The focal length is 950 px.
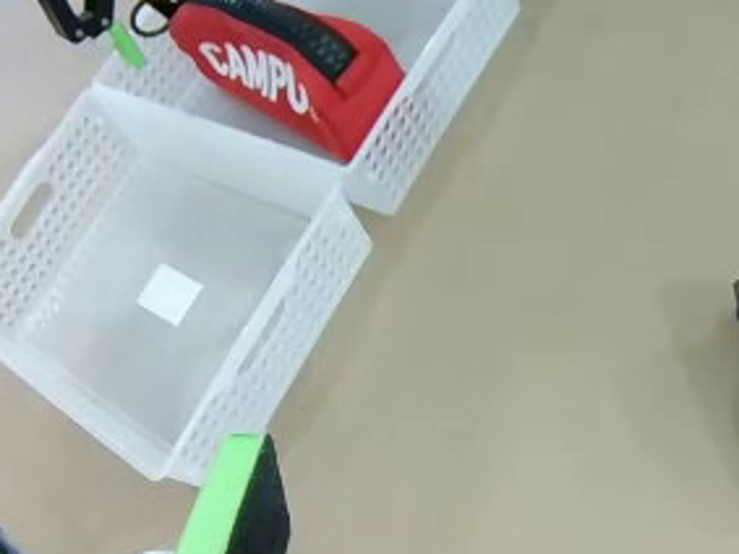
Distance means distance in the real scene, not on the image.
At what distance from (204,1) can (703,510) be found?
49.0 centimetres

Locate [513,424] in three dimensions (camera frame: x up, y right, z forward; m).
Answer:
(-0.085, 0.080, 0.535)

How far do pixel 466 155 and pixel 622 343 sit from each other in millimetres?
182

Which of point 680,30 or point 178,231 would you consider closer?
point 680,30

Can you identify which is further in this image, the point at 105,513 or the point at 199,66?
the point at 199,66

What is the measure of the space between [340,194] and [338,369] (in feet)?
0.373

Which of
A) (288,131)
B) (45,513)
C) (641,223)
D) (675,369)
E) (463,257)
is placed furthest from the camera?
(288,131)

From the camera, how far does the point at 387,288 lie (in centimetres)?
61.6

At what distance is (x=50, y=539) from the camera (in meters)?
0.647

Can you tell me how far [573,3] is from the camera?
657 millimetres

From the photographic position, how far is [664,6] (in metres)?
0.619

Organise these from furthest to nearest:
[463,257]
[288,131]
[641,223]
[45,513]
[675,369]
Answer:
[288,131] > [45,513] > [463,257] > [641,223] > [675,369]

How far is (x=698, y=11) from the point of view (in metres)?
0.605

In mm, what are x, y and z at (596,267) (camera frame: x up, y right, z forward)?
(5, 135, 555)

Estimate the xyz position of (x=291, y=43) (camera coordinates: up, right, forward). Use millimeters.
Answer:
(153, -54, 616)

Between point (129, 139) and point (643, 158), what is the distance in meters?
0.425

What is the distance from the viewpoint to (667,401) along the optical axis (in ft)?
1.637

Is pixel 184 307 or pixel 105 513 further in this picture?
pixel 184 307

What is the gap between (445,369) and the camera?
0.572 m

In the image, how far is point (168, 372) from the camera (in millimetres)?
664

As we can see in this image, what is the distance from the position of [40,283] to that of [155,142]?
5.92 inches

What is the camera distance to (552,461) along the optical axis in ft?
1.687

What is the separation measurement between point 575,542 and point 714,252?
0.608ft
